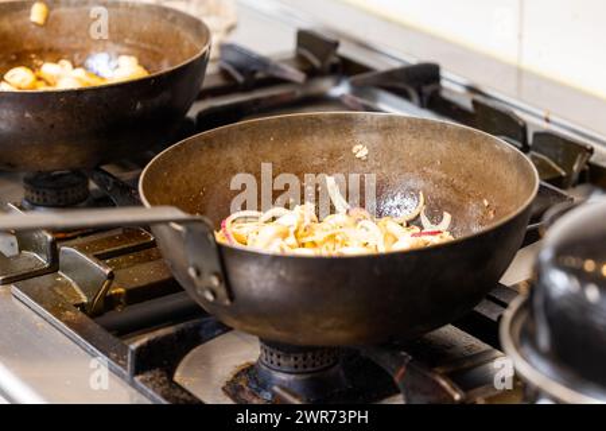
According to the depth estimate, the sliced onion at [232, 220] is 1.69 m from the camera.
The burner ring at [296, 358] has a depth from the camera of 1.55 m.
